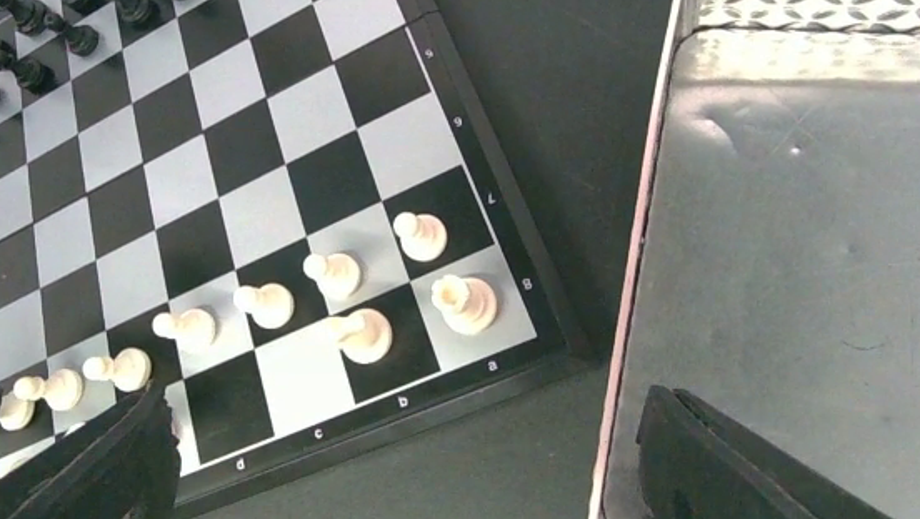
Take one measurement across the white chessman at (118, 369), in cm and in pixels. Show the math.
True size ~ 2.4 cm
Edges: (82, 369), (150, 369)
Apparent size = 150 - 82 = 68 px
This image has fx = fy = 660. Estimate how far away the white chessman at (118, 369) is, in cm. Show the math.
Distance from the camera = focal length * true size / apparent size = 660 * 2.4 / 68 = 23.3 cm
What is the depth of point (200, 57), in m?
0.286
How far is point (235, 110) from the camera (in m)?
0.271
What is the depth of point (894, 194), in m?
0.190
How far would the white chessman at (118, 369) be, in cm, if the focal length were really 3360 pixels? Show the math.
Distance from the camera = focal length * true size / apparent size = 3360 * 2.4 / 68 = 118.6 cm
